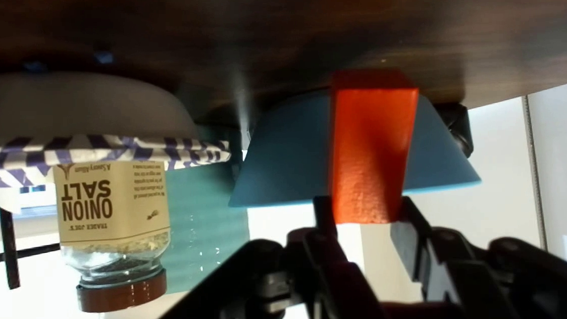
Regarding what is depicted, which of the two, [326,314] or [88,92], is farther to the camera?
[88,92]

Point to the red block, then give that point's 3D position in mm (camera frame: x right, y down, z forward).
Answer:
[373, 147], at (35, -5, 142)

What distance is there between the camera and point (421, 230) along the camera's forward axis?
0.131 meters

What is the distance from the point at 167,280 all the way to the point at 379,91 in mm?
203

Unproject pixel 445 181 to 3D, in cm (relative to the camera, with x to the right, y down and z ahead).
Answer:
(8.5, 1.2, 19.1)

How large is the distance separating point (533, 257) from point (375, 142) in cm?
6.3

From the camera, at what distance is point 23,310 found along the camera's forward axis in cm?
70.8

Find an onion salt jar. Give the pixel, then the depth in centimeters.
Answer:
(113,227), 18.2 centimeters

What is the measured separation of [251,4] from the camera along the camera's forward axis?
0.115m

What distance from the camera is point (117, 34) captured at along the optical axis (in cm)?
12.9

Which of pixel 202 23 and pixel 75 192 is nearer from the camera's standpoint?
pixel 202 23

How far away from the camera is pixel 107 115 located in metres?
0.144

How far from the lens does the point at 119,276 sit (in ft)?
0.617

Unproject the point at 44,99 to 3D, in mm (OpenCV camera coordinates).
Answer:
(-87, -22, 140)

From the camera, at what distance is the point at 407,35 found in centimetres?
15.0

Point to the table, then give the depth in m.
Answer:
(173,26), 0.126 m

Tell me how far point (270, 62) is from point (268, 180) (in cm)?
6.5

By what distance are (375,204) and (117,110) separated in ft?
0.362

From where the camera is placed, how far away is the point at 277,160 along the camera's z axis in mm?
206

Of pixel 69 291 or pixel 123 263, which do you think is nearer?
pixel 123 263
